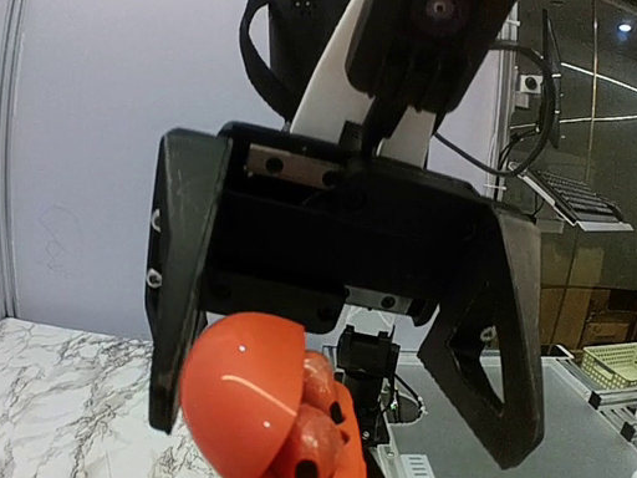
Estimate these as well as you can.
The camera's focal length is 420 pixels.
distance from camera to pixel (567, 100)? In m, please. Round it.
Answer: 2.37m from the camera.
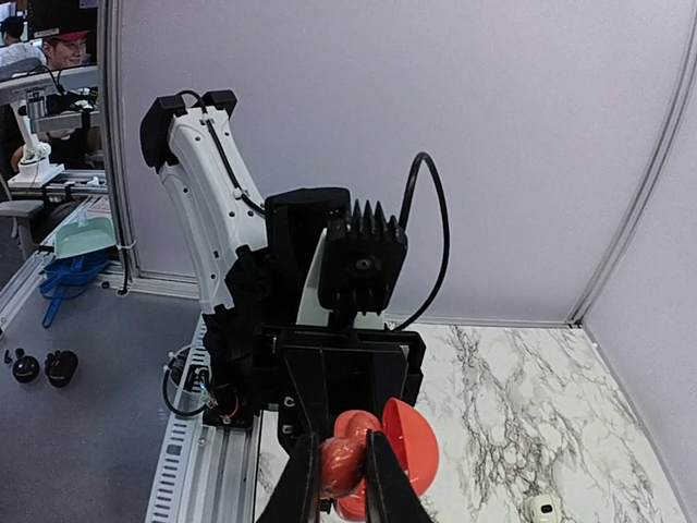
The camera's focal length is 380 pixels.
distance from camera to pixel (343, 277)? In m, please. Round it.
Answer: 0.17m from the camera.
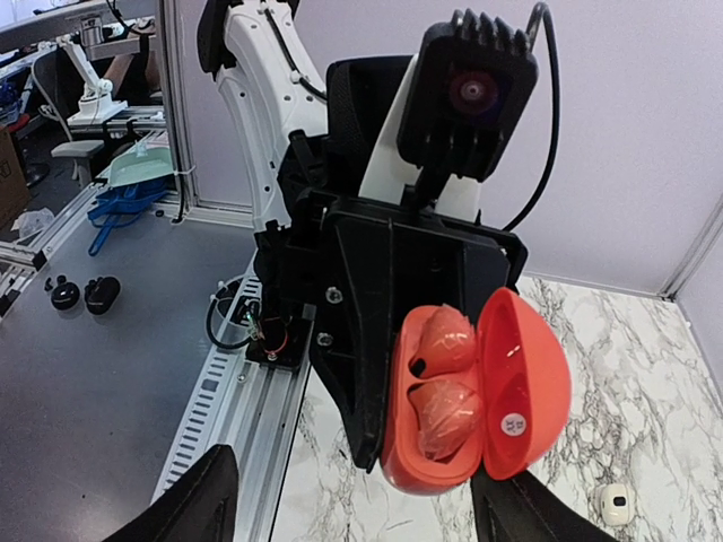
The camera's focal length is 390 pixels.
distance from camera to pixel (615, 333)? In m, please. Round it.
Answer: 0.54m from the camera.
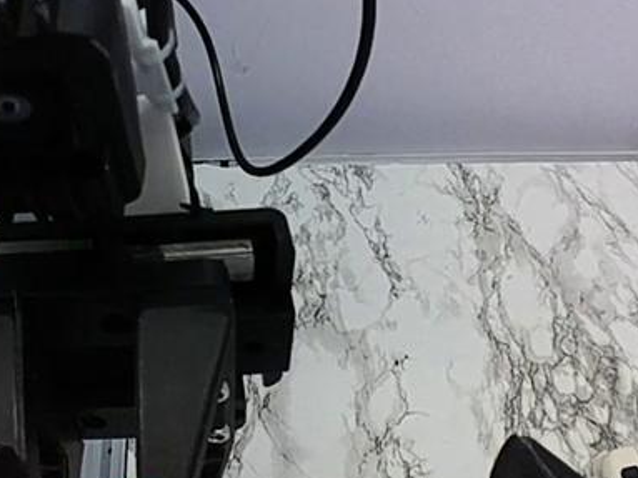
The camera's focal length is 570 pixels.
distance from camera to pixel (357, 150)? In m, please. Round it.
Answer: 0.69m from the camera.
